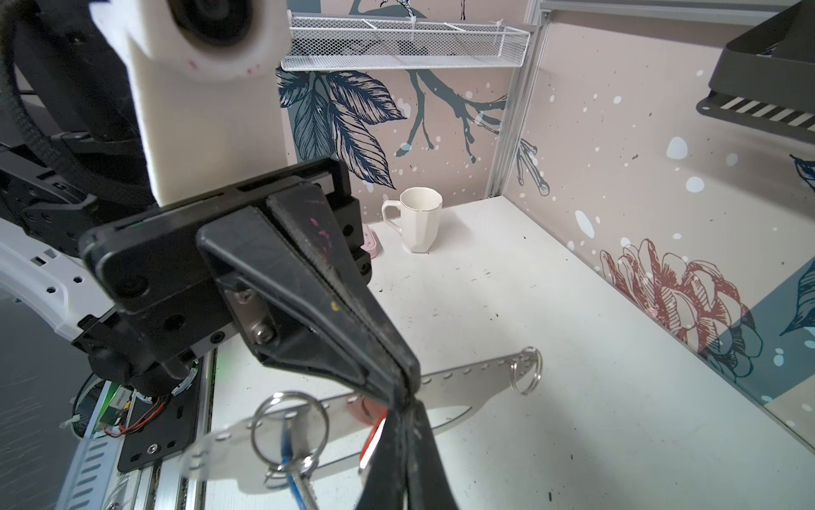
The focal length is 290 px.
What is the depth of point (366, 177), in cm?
69.5
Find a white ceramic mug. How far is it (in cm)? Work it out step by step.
Location: (420, 200)
Opposite edges: (405, 247), (415, 187)
Apparent span = √((415 − 405)² + (247 − 187)²) = 61 px
Real span ≈ 12.0 cm
Distance from the camera = focal length × real span ÷ apparent span = 290 × 12.0 ÷ 61 = 57.0 cm
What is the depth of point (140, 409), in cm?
35.9
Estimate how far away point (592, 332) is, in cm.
48.8
